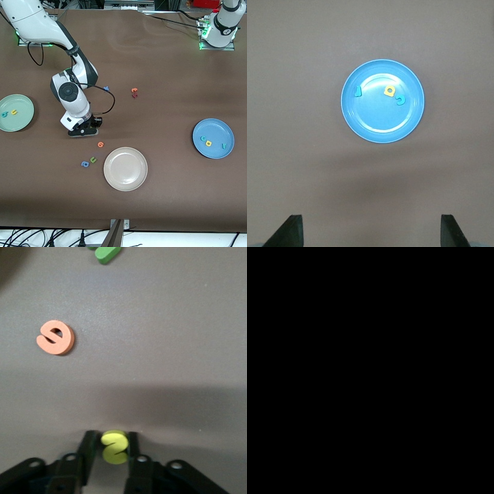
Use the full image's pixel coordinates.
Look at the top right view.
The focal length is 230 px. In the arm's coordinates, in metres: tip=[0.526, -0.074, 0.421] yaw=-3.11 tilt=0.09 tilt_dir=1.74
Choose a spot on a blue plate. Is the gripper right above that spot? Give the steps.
Blue plate: at (380, 120)
Going straight down, the gripper lands at: (381, 126)
Error right in the picture ≈ -0.003 m
Error up in the picture ≈ 0.015 m
Picture right, in the arm's axes = (cos(yaw), sin(yaw)) = (cos(-3.11), sin(-3.11)) = (-1.000, -0.032)
Picture up, in the arm's axes = (-sin(yaw), cos(yaw)) = (0.032, -1.000)
Move = error right * picture right + error up * picture up = -0.003 * (-1.000, -0.032) + 0.015 * (0.032, -1.000) = (0.003, -0.015) m
Target = tip + move = (0.526, -0.074) + (0.003, -0.015) = (0.529, -0.089) m
Distance to move = sqrt(0.003^2 + (-0.015)^2) = 0.015 m
Lined up (within 0.02 m)? 0.015 < 0.02, so yes
